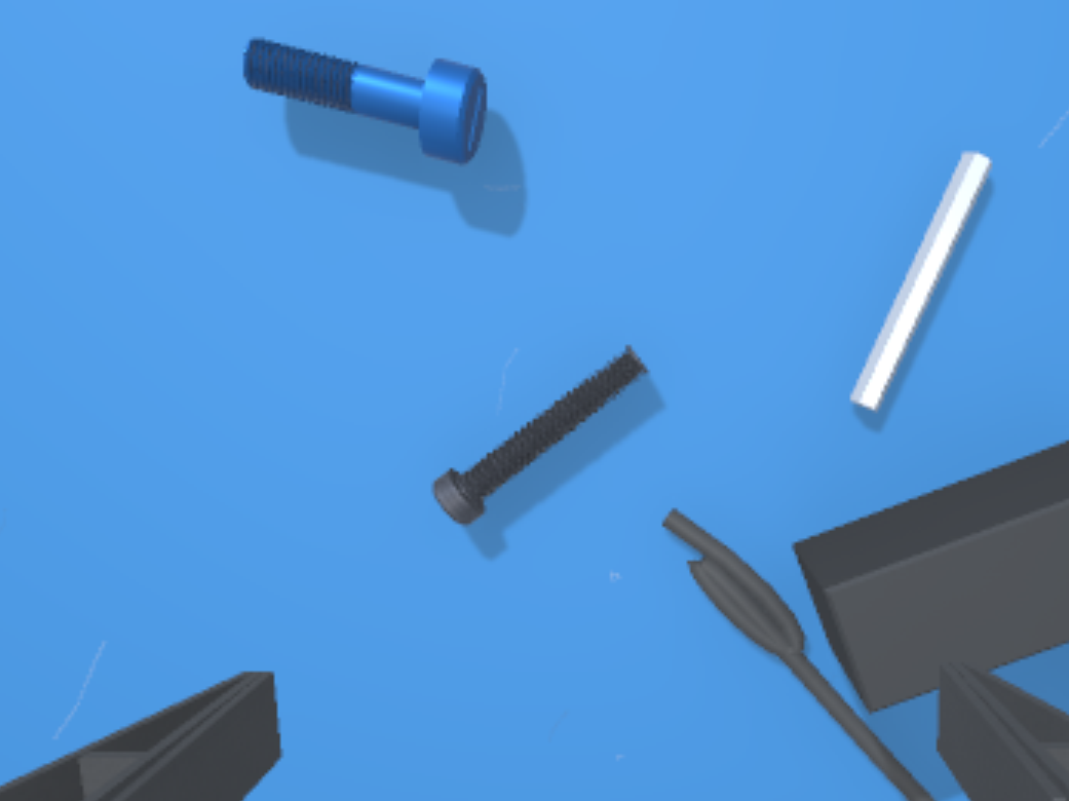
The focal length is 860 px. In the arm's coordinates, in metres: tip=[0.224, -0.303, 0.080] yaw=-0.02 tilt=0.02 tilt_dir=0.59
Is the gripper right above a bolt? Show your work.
Bolt: pixel (531, 442)
Spot straight below the gripper: (622, 575)
Gap right in the picture ≈ -0.018 m
Gap up in the picture ≈ 0.033 m
Picture right, in the arm's axes = (cos(yaw), sin(yaw)) = (cos(-0.02), sin(-0.02)) = (1.000, -0.020)
Picture up, in the arm's axes = (-sin(yaw), cos(yaw)) = (0.020, 1.000)
Move = gap right · picture right + gap up · picture up = -0.018 · (1.000, -0.020) + 0.033 · (0.020, 1.000) = (-0.017, 0.033) m
Goal = tip + move = (0.224, -0.303) + (-0.017, 0.033) = (0.207, -0.270) m
Length of the move = √((-0.017)² + 0.033²) = 0.037 m
Lined up (within 0.02 m)? 0.037 ≥ 0.02, so no
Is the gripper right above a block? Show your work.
Block: pixel (1008, 565)
Spot straight below the gripper: (622, 575)
Gap right in the picture ≈ 0.074 m
Gap up in the picture ≈ 0.011 m
Picture right, in the arm's axes = (cos(yaw), sin(yaw)) = (cos(-0.02), sin(-0.02)) = (1.000, -0.020)
Picture up, in the arm's axes = (-sin(yaw), cos(yaw)) = (0.020, 1.000)
Move = gap right · picture right + gap up · picture up = 0.074 · (1.000, -0.020) + 0.011 · (0.020, 1.000) = (0.074, 0.010) m
Goal = tip + move = (0.224, -0.303) + (0.074, 0.010) = (0.298, -0.293) m
Length of the move = √(0.074² + 0.010²) = 0.075 m
Lined up (within 0.02 m)? 0.075 ≥ 0.02, so no
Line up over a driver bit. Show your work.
Driver bit: pixel (922, 278)
Spot straight below the gripper: (622, 575)
Gap right in the picture ≈ 0.067 m
Gap up in the picture ≈ 0.065 m
Picture right, in the arm's axes = (cos(yaw), sin(yaw)) = (cos(-0.02), sin(-0.02)) = (1.000, -0.020)
Picture up, in the arm's axes = (-sin(yaw), cos(yaw)) = (0.020, 1.000)
Move = gap right · picture right + gap up · picture up = 0.067 · (1.000, -0.020) + 0.065 · (0.020, 1.000) = (0.068, 0.064) m
Goal = tip + move = (0.224, -0.303) + (0.068, 0.064) = (0.292, -0.239) m
Length of the move = √(0.068² + 0.064²) = 0.093 m
Lined up already (within 0.02 m)? 0.093 ≥ 0.02, so no
